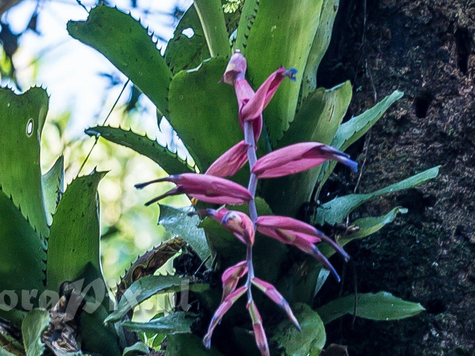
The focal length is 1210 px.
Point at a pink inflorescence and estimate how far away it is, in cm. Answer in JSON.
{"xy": [239, 194], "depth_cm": 70.6}
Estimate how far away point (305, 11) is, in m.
0.757
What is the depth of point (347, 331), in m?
0.816
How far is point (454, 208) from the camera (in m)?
0.823
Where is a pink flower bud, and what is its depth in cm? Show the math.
Location: (203, 189)
Edge pixels: (137, 184), (251, 194)
Span in the image = sqrt((251 - 137)^2 + (194 - 184)^2) = 114 px
Actual span: about 6.7 cm
Distance = focal length * actual span / span in the image = 1210 * 6.7 / 114 = 71.1 cm
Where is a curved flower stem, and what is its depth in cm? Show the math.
Location: (251, 204)
Edge pixels: (250, 122), (250, 300)
Span in the image = 300 - 122 = 178 px
Actual span: about 10.4 cm
Distance = focal length * actual span / span in the image = 1210 * 10.4 / 178 = 70.7 cm
